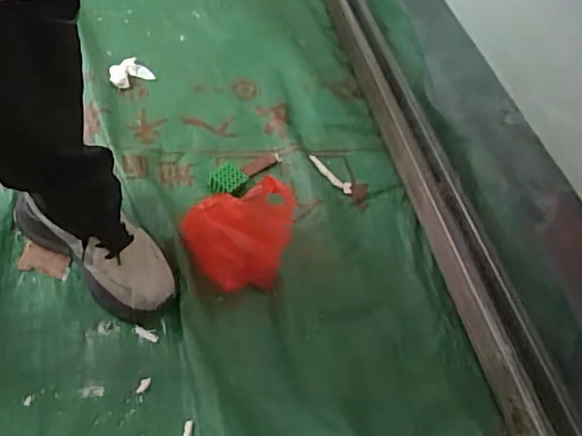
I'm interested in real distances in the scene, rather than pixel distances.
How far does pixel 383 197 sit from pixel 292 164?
156mm

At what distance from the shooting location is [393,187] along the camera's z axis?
3.188ft

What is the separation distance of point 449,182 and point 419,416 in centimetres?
38.5

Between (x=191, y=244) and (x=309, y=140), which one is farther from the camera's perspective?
(x=309, y=140)

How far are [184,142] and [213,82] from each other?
183mm

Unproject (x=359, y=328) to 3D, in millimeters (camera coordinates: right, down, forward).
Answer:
(86, 150, 818)

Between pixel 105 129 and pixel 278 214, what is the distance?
0.328m

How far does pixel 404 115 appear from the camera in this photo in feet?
3.425

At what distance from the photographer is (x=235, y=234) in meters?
0.747

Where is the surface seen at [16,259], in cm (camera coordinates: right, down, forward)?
(-39.4, 6.1, 73.6)

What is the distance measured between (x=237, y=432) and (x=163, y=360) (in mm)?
131

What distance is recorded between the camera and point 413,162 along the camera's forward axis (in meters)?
0.980

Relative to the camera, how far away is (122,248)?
2.336ft

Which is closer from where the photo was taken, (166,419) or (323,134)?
(166,419)

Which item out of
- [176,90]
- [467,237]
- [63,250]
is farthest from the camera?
[176,90]

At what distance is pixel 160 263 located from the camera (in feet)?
2.422

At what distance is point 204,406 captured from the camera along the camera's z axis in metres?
0.678

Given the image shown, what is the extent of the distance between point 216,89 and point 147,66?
0.143 m

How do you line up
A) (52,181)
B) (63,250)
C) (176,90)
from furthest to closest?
1. (176,90)
2. (63,250)
3. (52,181)

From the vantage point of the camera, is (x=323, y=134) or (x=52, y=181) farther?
(x=323, y=134)

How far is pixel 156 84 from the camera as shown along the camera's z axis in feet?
3.302

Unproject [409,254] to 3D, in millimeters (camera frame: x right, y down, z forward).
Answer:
(172, 52, 916)

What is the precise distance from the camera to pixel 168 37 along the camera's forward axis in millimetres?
1095
